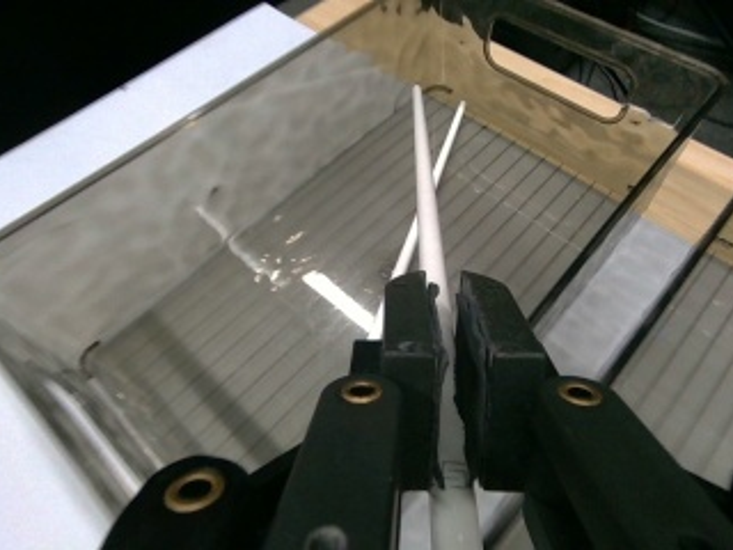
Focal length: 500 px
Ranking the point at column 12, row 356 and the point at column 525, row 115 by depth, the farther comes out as the point at column 525, row 115.
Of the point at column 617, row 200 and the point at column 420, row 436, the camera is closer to the point at column 420, row 436.
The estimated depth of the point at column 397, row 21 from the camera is twenty-six centimetres.
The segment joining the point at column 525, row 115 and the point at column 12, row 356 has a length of twenty-six centimetres.
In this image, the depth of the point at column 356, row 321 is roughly twenty-three centimetres.
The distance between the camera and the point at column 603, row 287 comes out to twenty-three centimetres.
